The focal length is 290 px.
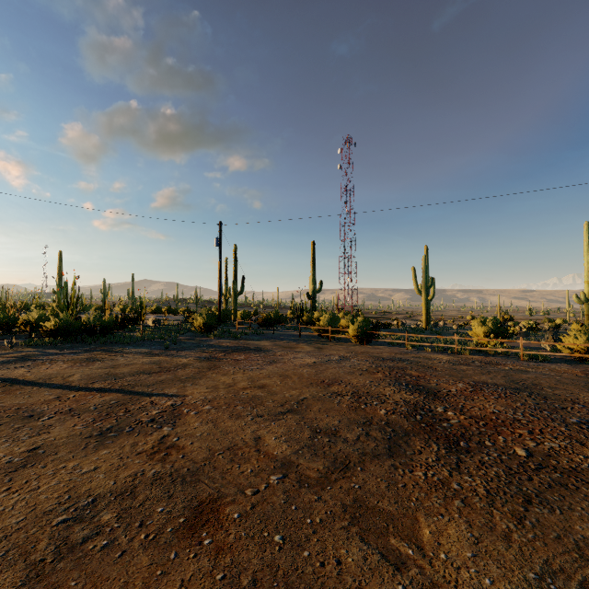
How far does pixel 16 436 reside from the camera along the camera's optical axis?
4543mm

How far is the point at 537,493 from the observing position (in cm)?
319

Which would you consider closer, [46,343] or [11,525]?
[11,525]

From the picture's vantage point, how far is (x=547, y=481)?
3428 millimetres

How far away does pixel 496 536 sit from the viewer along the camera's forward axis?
2613 millimetres

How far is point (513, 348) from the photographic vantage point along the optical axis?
1848 centimetres

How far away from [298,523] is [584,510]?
9.45ft

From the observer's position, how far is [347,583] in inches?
85.0

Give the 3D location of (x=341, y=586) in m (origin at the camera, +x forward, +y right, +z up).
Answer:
(2.13, 0.34, -2.12)

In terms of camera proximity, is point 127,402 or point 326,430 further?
point 127,402

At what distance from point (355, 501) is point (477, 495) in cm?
130

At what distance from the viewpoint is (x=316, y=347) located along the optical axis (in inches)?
636

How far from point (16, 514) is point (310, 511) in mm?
2849

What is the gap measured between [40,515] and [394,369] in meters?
8.71

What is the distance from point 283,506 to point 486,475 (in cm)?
246

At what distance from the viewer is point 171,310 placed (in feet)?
195

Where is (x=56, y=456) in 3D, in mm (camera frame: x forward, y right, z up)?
(3994, -3227, -2191)

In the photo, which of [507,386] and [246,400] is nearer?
[246,400]

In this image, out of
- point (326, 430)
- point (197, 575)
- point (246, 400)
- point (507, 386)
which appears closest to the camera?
point (197, 575)

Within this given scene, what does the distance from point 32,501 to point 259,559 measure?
250 cm

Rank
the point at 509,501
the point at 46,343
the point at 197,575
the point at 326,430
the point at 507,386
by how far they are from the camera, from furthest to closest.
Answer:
1. the point at 46,343
2. the point at 507,386
3. the point at 326,430
4. the point at 509,501
5. the point at 197,575

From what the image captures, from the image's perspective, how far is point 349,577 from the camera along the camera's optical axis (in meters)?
2.20

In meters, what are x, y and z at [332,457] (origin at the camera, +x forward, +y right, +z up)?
(3.91, 0.51, -2.17)
